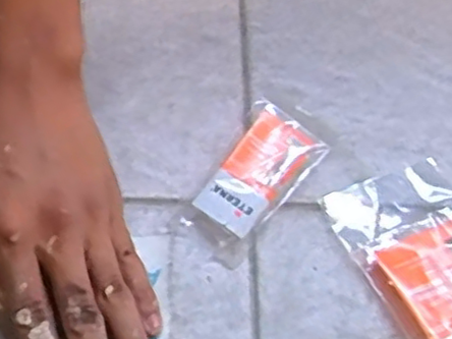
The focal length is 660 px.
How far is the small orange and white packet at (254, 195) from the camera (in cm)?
37.0
